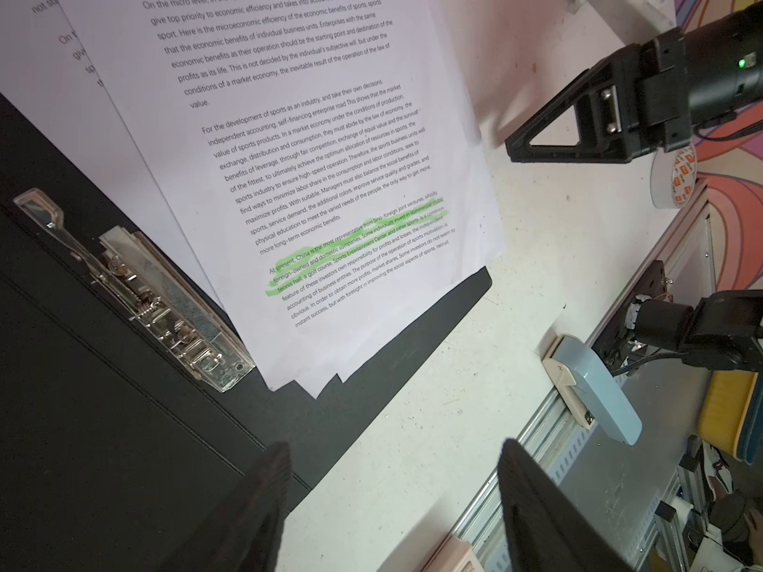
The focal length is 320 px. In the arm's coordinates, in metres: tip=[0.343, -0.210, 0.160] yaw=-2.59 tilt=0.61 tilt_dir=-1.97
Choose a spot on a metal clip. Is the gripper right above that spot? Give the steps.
Metal clip: pixel (134, 270)
Where the gripper would land: (279, 336)
Error right in the image ≈ -0.072 m
Error up in the image ≈ 0.048 m
Image right, in the arm's axes = (cos(yaw), sin(yaw)) = (cos(-2.59), sin(-2.59)) = (-0.852, -0.524)
Image up, in the arm's axes = (-sin(yaw), cos(yaw)) = (0.524, -0.852)
Move = error right · image right + error up · image up = -0.072 · (-0.852, -0.524) + 0.048 · (0.524, -0.852) = (0.086, -0.003) m
Goal = tip + move = (0.343, -0.210) + (0.086, -0.003) = (0.429, -0.213) m
Length of the move = √(0.086² + (-0.003)²) = 0.086 m
Lined up (within 0.02 m)? 0.086 ≥ 0.02, so no
